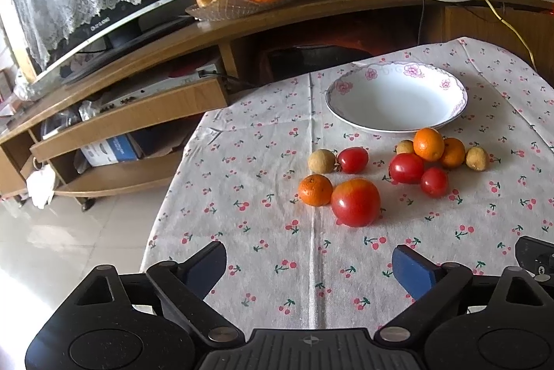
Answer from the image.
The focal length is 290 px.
(1) For a grab at the centre of this view, which way should the robot correct to get the tan fruit near column 477, row 159, left or right?
Options: left | right
Solution: right
(2) If a person looks straight into the lens, is the red tomato near column 355, row 200 on their right side relative to the tan fruit near column 477, row 159?
Options: no | yes
Solution: yes
